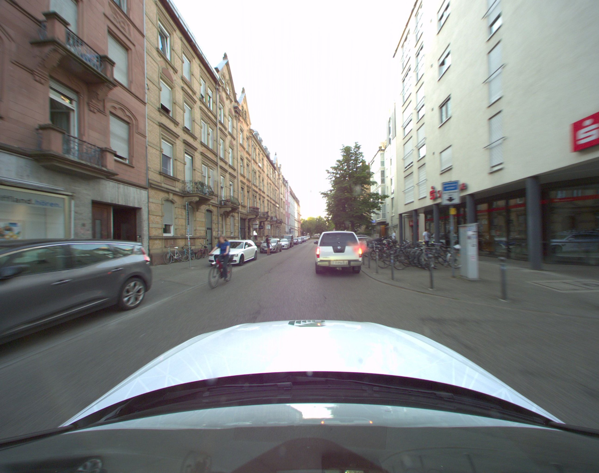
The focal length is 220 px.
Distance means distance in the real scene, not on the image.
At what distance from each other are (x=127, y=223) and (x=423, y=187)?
59.1 ft

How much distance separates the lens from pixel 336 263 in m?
8.53

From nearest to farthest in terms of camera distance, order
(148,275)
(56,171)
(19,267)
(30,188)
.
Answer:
(19,267) < (148,275) < (30,188) < (56,171)

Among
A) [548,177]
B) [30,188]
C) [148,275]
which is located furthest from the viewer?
[548,177]

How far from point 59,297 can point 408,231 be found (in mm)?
28706

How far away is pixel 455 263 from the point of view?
8980mm

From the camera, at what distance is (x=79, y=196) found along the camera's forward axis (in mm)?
8404

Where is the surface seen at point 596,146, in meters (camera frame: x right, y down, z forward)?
(7.62, -2.28, 5.84)

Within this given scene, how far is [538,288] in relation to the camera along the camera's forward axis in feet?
18.4

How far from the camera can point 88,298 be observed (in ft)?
13.4

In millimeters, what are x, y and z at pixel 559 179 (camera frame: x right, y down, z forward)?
(9761, -2111, 8555)

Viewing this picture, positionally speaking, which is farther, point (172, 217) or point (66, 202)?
point (172, 217)

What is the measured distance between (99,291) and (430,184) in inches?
648

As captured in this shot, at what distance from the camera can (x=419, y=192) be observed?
638 inches

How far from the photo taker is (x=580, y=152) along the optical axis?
617cm

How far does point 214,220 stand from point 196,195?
16.6 ft

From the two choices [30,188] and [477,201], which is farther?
[477,201]

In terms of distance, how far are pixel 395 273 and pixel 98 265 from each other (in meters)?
8.59

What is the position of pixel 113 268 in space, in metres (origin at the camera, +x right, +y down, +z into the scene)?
(-4.00, 0.68, 4.71)

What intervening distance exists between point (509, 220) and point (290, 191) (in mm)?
62565

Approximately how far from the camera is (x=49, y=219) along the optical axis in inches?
318

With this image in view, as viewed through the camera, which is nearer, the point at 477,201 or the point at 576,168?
the point at 576,168

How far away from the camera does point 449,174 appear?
1236 centimetres
